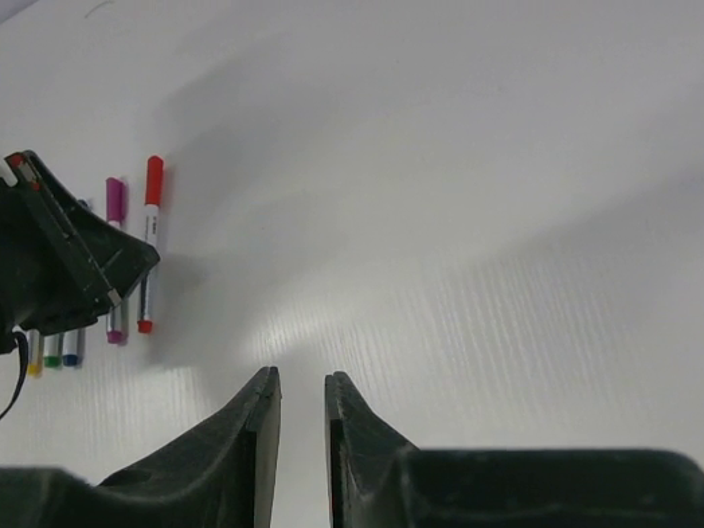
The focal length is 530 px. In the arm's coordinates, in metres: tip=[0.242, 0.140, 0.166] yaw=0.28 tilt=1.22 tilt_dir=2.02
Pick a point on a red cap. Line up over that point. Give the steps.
Red cap: pixel (156, 164)
Where the gripper would land: (437, 430)
Gap right in the image: about -0.204 m
Gap up in the image: about 0.207 m
Image right, in the arm's axes = (cos(yaw), sin(yaw)) = (cos(0.28), sin(0.28)) = (0.961, 0.276)
Image up, in the arm's axes = (-sin(yaw), cos(yaw)) = (-0.276, 0.961)
Move = gap right * image right + gap up * image up = -0.204 * (0.961, 0.276) + 0.207 * (-0.276, 0.961) = (-0.253, 0.143) m
Goal = tip + move = (0.242, 0.140) + (-0.253, 0.143) = (-0.011, 0.283) m
Distance to move = sqrt((-0.253)^2 + 0.143^2) = 0.291 m
Lined up already (within 0.02 m)? 0.291 >= 0.02, so no
